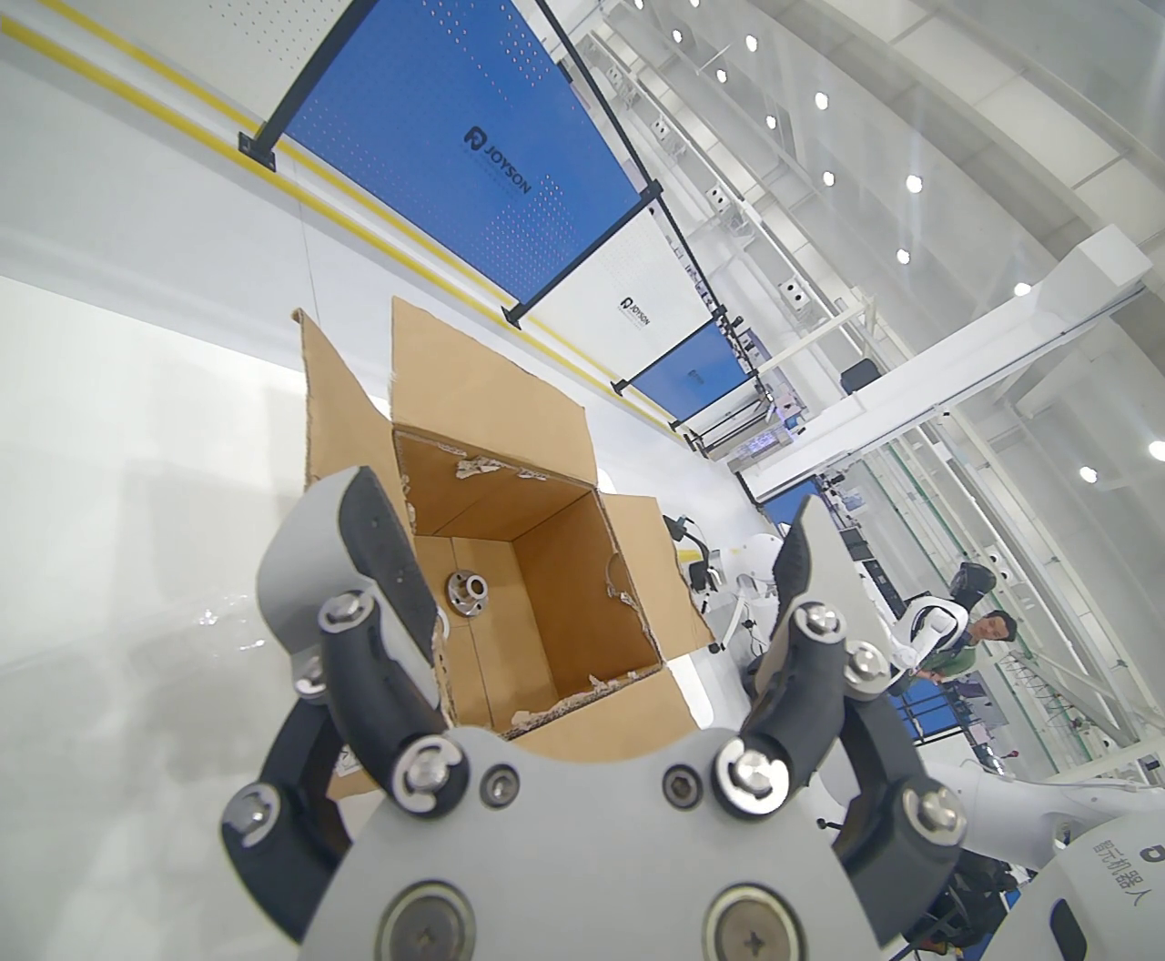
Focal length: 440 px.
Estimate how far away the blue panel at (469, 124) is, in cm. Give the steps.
Actual size ~ 142.5 cm
Opposite edges: (350, 30), (609, 235)
Size in the image = sqrt((609 - 350)**2 + (235 - 30)**2) = 330 px
Distance = focal length * actual size / size in the image = 440 * 142.5 / 330 = 190.0 cm
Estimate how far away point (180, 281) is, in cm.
109.4
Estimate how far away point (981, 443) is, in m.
5.365
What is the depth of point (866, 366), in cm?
539.9
